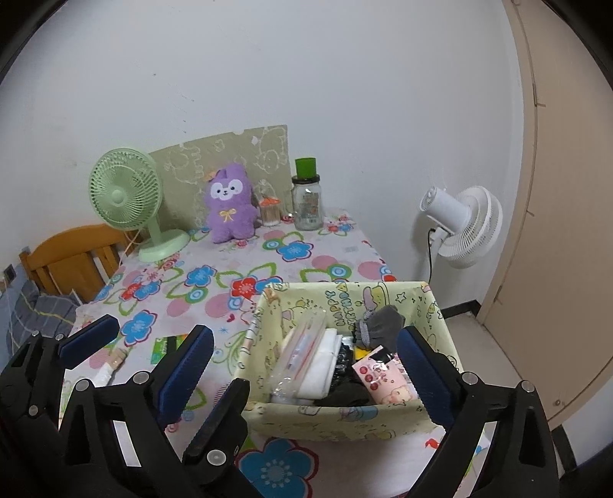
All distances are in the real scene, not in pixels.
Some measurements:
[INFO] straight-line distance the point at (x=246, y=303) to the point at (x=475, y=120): 100.4 centimeters
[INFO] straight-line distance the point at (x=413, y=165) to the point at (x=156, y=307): 84.8 centimeters
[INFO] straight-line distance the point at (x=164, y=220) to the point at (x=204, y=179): 20.6 centimeters
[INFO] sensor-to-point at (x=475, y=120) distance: 60.6 centimeters
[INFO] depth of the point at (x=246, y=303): 40.0 centimeters
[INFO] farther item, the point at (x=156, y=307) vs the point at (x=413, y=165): the point at (x=413, y=165)
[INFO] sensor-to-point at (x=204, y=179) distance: 65.0 centimeters
